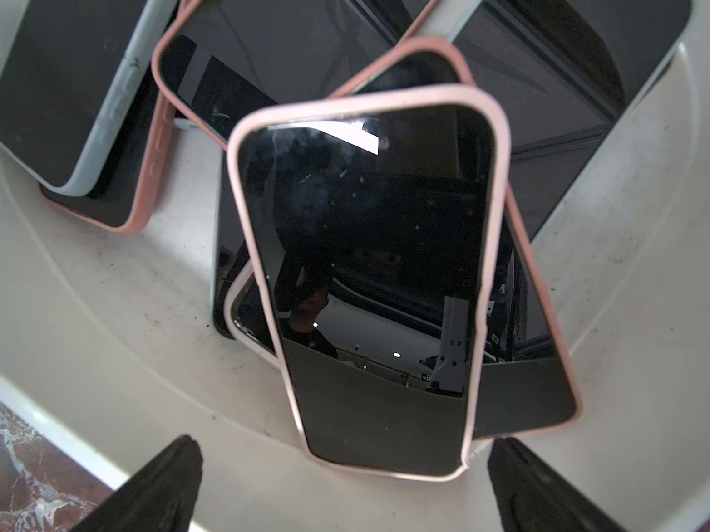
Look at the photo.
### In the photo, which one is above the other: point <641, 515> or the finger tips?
The finger tips appear above point <641, 515> in the photo.

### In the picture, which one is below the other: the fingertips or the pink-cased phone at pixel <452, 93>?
The fingertips appear below the pink-cased phone at pixel <452, 93> in the picture.

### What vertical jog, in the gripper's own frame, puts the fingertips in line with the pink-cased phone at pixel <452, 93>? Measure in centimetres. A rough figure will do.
The gripper should go 9 cm up.

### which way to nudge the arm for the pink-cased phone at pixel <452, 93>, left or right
I'm going with right.

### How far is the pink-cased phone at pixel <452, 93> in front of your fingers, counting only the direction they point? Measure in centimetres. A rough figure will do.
Approximately 2 cm.

